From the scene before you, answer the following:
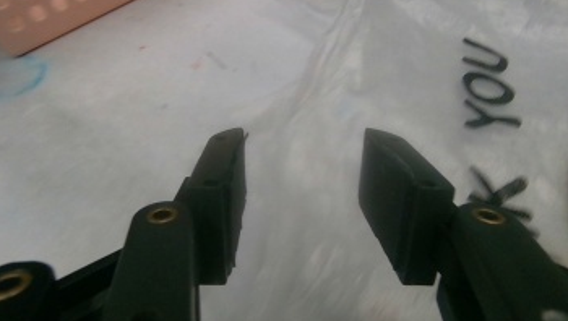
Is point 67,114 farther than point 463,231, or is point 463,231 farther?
point 67,114

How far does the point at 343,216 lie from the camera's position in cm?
15.5

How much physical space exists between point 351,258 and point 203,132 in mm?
97

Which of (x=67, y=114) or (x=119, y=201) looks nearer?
(x=119, y=201)

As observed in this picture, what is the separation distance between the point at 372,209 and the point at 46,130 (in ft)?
0.596

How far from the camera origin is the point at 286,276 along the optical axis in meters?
0.141

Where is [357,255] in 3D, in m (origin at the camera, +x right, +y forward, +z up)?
(0.030, 0.146, -0.038)

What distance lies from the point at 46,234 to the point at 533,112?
244 millimetres

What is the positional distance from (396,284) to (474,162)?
0.072 m

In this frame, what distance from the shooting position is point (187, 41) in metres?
0.230

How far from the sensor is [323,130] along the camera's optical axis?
183 mm

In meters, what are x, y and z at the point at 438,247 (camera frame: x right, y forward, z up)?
(0.032, 0.074, -0.018)

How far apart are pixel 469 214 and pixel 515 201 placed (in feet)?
0.355

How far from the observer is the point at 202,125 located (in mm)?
188

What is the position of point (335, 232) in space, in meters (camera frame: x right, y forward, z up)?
(0.021, 0.151, -0.030)

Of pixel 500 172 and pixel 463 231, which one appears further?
pixel 500 172

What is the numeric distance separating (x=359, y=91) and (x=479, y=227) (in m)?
0.141

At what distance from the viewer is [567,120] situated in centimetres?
18.1

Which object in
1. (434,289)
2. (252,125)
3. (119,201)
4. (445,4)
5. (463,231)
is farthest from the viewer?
(445,4)

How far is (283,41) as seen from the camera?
226 mm

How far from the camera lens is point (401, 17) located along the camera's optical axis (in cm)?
23.5

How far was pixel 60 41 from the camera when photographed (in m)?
0.233

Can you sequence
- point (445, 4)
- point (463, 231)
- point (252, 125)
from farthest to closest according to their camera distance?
1. point (445, 4)
2. point (252, 125)
3. point (463, 231)
